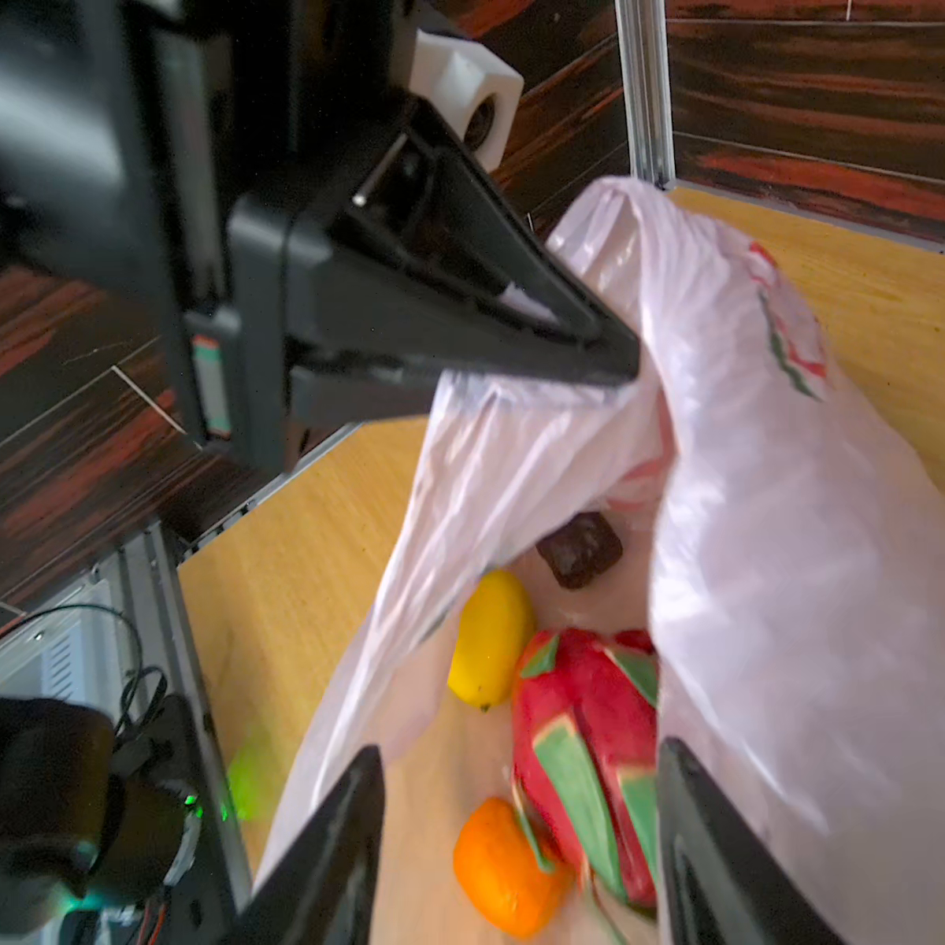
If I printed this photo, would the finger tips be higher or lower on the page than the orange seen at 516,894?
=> The finger tips are higher in the photo.
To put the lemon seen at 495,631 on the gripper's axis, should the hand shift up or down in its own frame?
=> It's down in the gripper's frame.
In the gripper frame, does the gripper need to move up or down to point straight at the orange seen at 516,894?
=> The gripper should go down.
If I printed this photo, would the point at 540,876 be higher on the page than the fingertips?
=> No.
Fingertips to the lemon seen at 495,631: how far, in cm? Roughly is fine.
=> My estimate: 23 centimetres.
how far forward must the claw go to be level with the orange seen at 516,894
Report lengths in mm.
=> The orange seen at 516,894: 76 millimetres.
